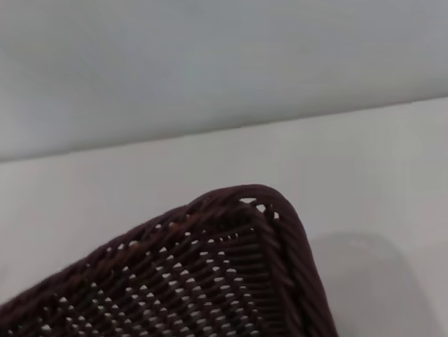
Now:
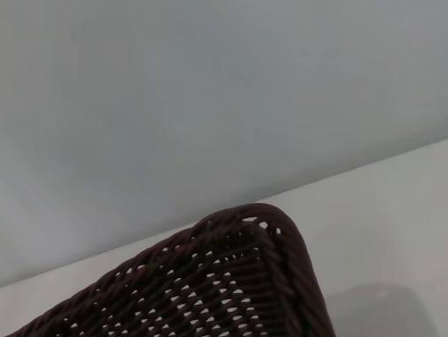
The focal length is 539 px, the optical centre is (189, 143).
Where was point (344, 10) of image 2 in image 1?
out of view
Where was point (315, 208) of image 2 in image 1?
[258, 146]
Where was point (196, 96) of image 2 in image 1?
[152, 23]
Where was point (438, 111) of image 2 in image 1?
[393, 69]
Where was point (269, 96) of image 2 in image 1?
[228, 34]
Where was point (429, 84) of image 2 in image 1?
[389, 44]
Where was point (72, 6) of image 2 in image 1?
out of view
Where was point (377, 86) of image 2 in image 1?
[337, 39]
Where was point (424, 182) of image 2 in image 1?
[363, 140]
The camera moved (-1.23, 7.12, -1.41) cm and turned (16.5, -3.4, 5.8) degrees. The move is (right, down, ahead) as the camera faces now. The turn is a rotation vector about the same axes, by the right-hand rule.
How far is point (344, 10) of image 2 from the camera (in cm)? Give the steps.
Match in image 1: out of view, so can't triangulate
Depth ≈ 37.7 cm
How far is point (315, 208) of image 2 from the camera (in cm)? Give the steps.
Match in image 1: (258, 146)
Lens distortion: small
Without the rotation = (258, 146) rotated by (-16.5, 3.4, -5.8) degrees = (303, 297)
Parallax in y = 297 - 208 = 89 px
Pixels from centre = 297 - 143 = 154 px
Depth = (focal length · move down - pixels from centre · move ahead) / parallax = (539 · 7.12 - 154 · (-1.41)) / 89 = (3837.68 - (-217.14)) / 89 = 4054.82 / 89 = 45.6 cm
